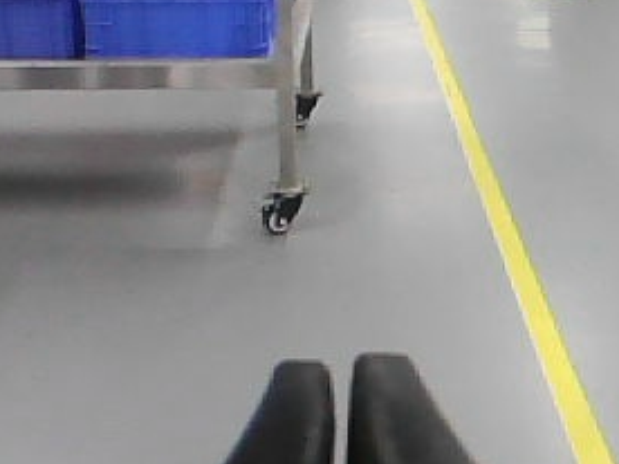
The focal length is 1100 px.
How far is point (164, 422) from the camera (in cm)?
176.2
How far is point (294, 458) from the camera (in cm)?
9.2
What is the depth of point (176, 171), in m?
2.754
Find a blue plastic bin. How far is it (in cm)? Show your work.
Pixel: (144, 7)
Edge pixels: (84, 10), (274, 10)
Size in pixels = 274 − 84 = 190 px
Actual size ≈ 40.1 cm
Depth = focal length × actual size ÷ size in pixels = 1100 × 40.1 ÷ 190 = 232.2 cm
